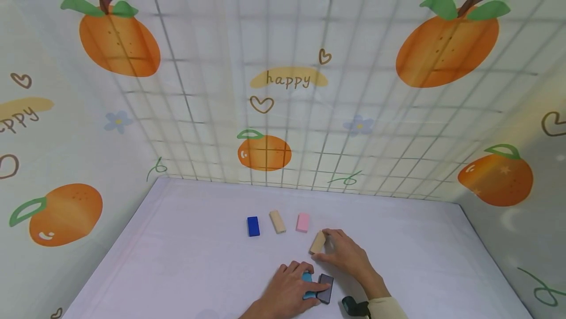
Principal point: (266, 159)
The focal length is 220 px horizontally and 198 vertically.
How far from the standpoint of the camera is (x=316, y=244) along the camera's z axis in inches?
22.87

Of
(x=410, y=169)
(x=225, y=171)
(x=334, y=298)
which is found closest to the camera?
(x=334, y=298)

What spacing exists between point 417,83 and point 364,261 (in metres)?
0.42

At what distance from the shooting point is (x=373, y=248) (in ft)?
1.79

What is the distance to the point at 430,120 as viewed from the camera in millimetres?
488

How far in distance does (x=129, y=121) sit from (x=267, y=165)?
404mm

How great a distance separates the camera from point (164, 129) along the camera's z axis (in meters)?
0.62

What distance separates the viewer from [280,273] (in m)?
0.49

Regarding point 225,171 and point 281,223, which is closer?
point 281,223

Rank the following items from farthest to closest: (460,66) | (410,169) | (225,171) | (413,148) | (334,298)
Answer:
(225,171), (410,169), (413,148), (334,298), (460,66)

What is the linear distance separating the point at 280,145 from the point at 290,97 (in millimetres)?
159

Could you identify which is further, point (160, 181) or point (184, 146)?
point (160, 181)

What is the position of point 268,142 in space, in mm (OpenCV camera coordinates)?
(6, -53, 601)

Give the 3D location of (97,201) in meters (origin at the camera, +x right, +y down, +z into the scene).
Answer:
(-0.443, 0.120, 0.574)

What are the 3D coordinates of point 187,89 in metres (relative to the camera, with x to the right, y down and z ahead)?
(-0.183, -0.183, 0.510)

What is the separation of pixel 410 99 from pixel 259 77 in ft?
1.05

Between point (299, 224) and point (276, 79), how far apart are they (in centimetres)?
43.1

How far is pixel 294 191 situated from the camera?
74.8 centimetres

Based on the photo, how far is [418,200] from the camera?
707 millimetres

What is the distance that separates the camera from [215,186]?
76.9cm

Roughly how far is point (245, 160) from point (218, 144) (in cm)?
9.7

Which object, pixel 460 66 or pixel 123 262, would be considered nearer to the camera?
pixel 460 66

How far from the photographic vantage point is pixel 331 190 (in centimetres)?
74.1
